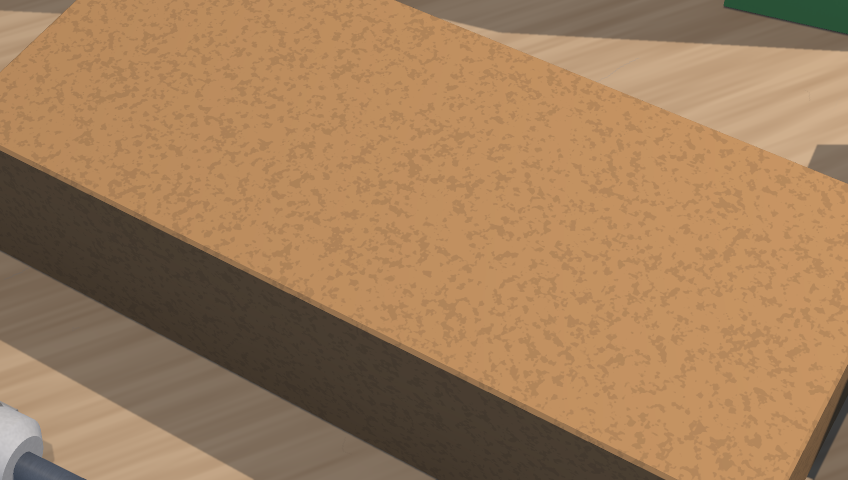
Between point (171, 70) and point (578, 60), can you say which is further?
point (578, 60)

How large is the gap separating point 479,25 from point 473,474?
154 mm

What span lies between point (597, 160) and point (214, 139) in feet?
0.288

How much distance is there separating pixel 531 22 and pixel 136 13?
0.122 m

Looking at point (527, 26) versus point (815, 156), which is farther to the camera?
point (527, 26)

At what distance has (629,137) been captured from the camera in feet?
1.127

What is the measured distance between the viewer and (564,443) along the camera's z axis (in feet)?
0.989

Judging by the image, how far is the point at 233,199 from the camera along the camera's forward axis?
0.335 meters

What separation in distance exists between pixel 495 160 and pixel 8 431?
0.124 meters

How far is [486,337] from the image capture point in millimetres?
311

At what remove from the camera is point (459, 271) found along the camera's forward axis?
1.054 feet

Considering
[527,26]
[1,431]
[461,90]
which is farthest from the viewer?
[527,26]

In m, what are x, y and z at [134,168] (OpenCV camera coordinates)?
(-0.066, -0.016, 0.341)

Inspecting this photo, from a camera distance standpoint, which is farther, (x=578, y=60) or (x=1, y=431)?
(x=578, y=60)

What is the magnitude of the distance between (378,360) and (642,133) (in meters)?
0.082

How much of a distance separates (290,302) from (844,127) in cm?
17.4

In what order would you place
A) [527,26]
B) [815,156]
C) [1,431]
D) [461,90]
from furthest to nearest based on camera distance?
[527,26] > [815,156] > [461,90] > [1,431]

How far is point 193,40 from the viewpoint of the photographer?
36.6cm

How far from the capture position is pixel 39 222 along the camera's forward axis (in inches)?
14.30

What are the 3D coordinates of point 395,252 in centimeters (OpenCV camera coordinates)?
(-0.6, 0.3, 32.5)

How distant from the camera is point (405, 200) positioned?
333 mm

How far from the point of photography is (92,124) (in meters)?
0.350

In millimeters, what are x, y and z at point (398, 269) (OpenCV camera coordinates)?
(-5, 6, 322)
